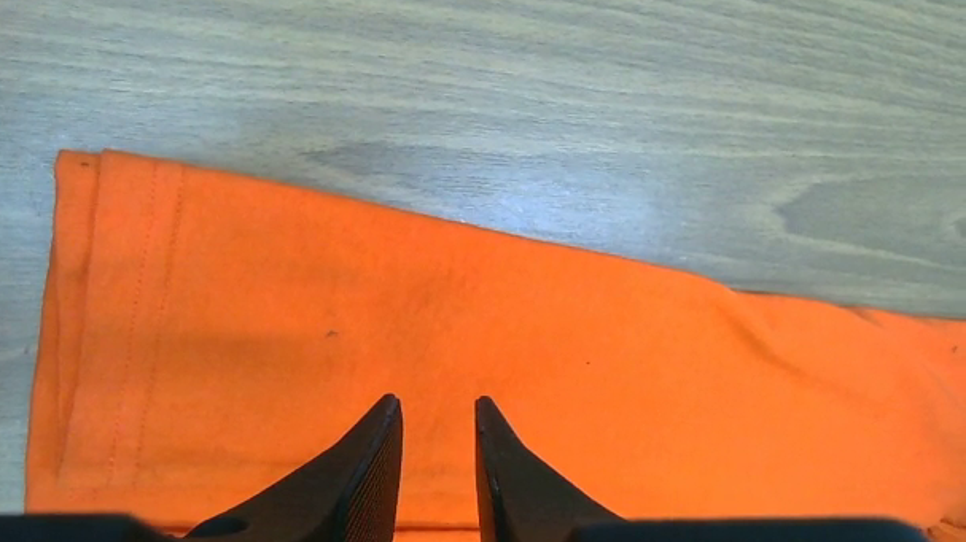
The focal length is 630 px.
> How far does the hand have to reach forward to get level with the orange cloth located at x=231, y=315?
~0.045 m.
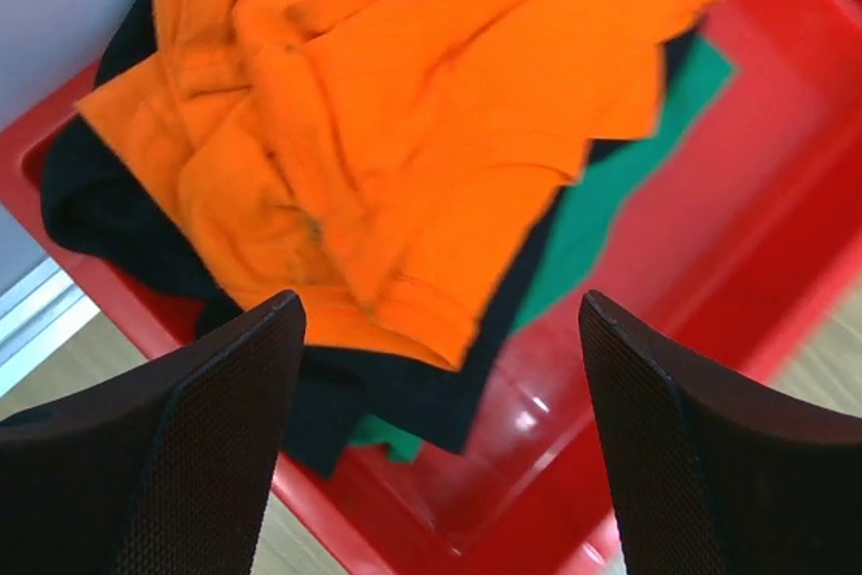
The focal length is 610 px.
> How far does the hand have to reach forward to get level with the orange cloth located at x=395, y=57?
~0.126 m.
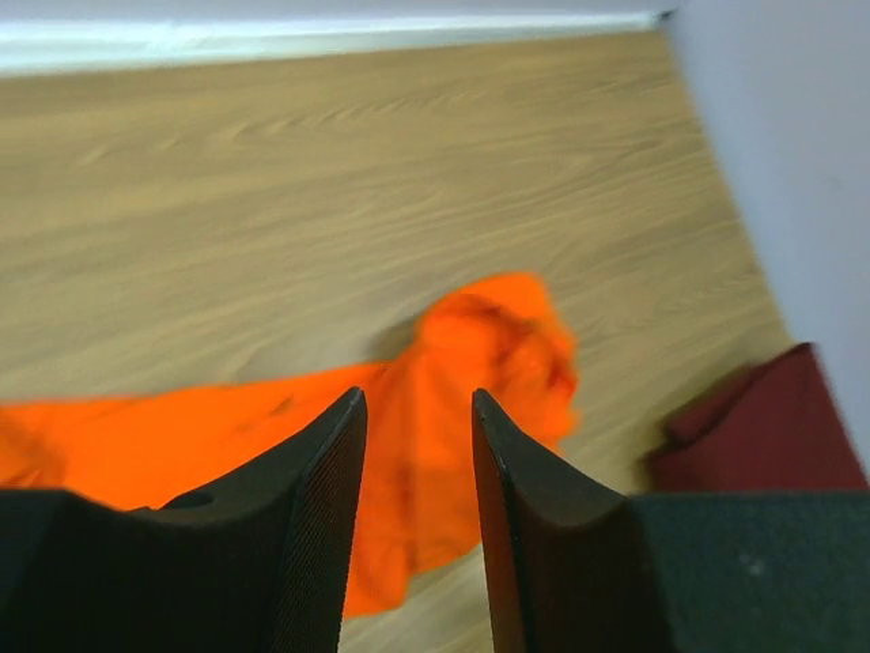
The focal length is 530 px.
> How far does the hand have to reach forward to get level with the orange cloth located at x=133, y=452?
~0.069 m.
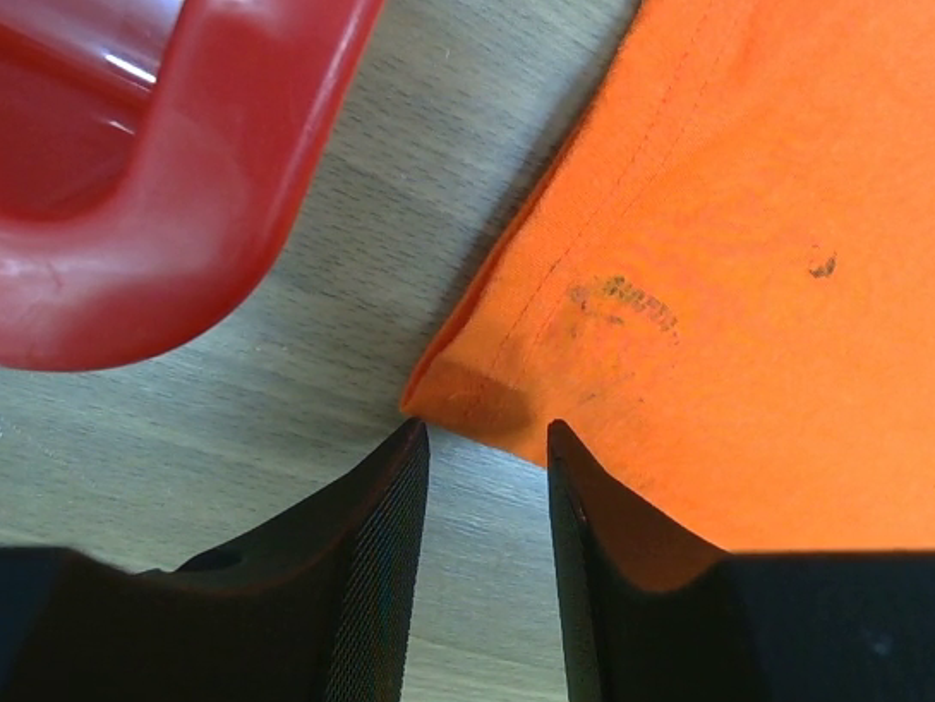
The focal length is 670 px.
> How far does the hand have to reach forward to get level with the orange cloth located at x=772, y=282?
~0.034 m.
